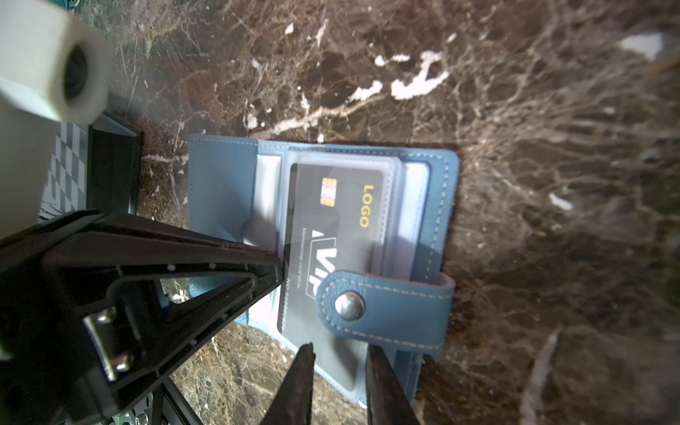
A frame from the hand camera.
In which direction and by how much should the end effector translate sideways to align with the card holder at pixel [437, 205]? Roughly is fine. Right by 37 millimetres
How far does the VIP card at pixel [331, 205] sit from the gripper fingertips? Roughly is fine. 57 millimetres
The card holder at pixel [437, 205]: how far in front of the fingers, along the direction the hand points? Roughly is fine. 15 millimetres
